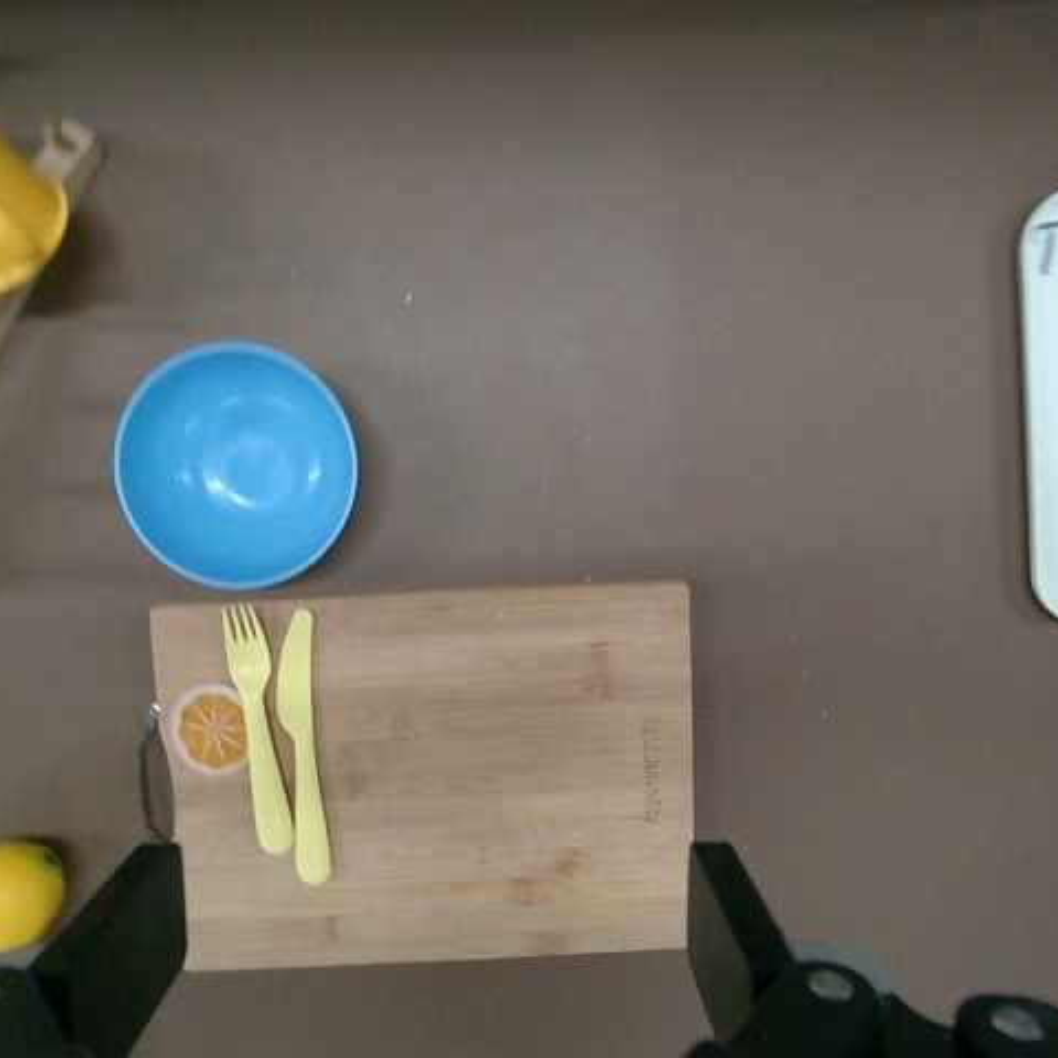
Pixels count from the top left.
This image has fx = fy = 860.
Query: Which would leave less of the scene visible when the robot holds it up to its camera, the plate @ (236, 450) or the orange @ (208, 717)?
Result: the plate
Query: Is the plate @ (236, 450) less likely than the orange @ (208, 717) to fit entirely within the robot hand?
Result: yes
Query: If you faced the camera, which of your ears, left or right, would be nearer to the orange @ (208, 717)?
Result: right
